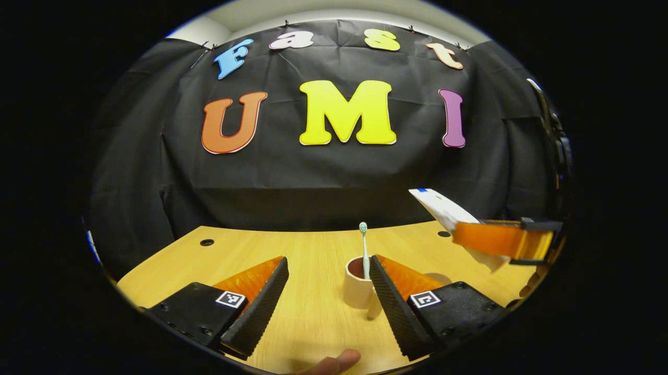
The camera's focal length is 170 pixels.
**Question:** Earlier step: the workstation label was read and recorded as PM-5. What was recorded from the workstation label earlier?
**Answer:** PM-5

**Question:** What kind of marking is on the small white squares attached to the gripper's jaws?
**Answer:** Black-and-white square marker patterns

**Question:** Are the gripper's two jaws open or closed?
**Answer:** Open

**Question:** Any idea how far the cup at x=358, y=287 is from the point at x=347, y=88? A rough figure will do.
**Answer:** 66 cm or so.

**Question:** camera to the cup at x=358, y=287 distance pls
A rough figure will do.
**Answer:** Looks like 19 cm.

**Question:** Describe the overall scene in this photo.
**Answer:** A fisheye view shows a gripper with black and orange jaws over a light wooden table, where a cup holds a toothbrush. Behind the table hangs a black cloth decorated with colourful letters spelling "Fast UMI". Part of a fingertip or thumb is visible at the bottom, and another orange and white item is at the right.

